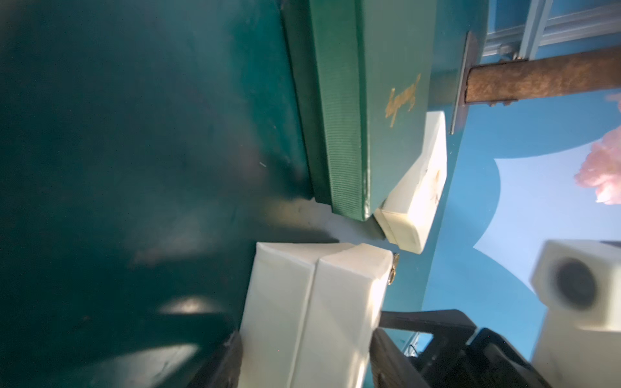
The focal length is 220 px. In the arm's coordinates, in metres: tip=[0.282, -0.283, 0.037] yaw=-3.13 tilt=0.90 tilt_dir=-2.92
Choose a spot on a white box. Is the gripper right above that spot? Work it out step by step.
White box: pixel (299, 318)
Going straight down, the gripper lands at: (307, 329)
Gap right in the picture: about -0.010 m
Gap up in the picture: about 0.015 m
Picture right, in the arm's axes = (cos(yaw), sin(yaw)) = (cos(-3.13), sin(-3.13)) = (-1.000, -0.012)
Picture up, in the arm's axes = (-sin(yaw), cos(yaw)) = (0.012, -1.000)
Move = gap right * picture right + gap up * picture up = -0.010 * (-1.000, -0.012) + 0.015 * (0.012, -1.000) = (0.010, -0.015) m
New position = tip + move = (0.282, -0.283) + (0.010, -0.015) = (0.292, -0.298) m
Length of the move = sqrt(0.010^2 + (-0.015)^2) = 0.018 m
Lined up (within 0.02 m)? 0.018 < 0.02, so yes
